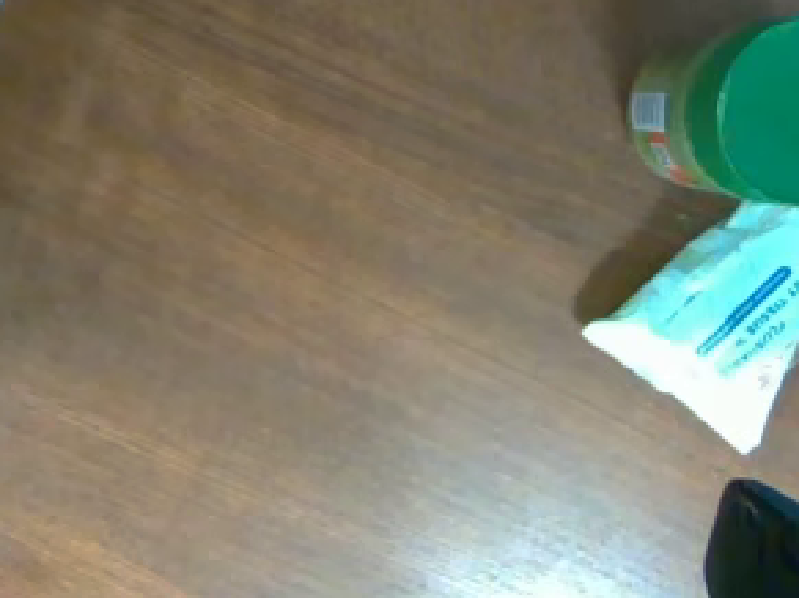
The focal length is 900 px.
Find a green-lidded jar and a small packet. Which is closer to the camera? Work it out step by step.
Green-lidded jar: at (764, 113), depth ~ 30.4 cm
Small packet: at (759, 286), depth ~ 35.7 cm
Depths: 30.4 < 35.7
Answer: green-lidded jar
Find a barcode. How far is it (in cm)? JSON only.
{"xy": [649, 100], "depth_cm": 36.0}
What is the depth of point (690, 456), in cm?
40.4
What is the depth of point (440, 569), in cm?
41.4
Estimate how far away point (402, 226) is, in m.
0.395
